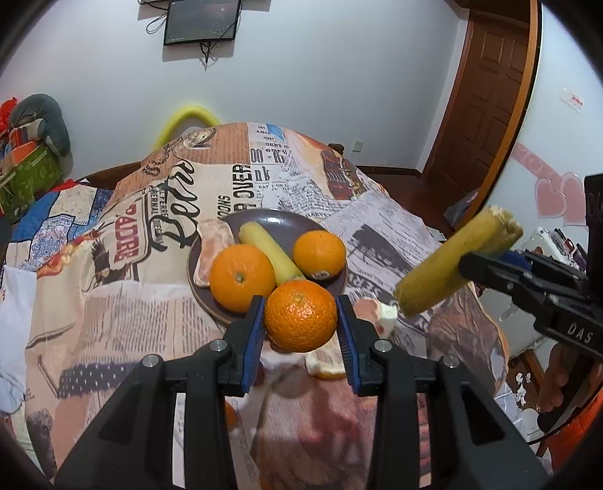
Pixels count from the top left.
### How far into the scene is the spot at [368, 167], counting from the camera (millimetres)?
1955 mm

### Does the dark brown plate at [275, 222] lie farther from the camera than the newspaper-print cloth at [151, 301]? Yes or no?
yes

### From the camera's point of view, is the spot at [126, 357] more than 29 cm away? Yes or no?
no

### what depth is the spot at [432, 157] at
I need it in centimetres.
193 cm

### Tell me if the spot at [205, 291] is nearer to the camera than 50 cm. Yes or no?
yes

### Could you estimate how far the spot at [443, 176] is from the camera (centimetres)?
187 cm

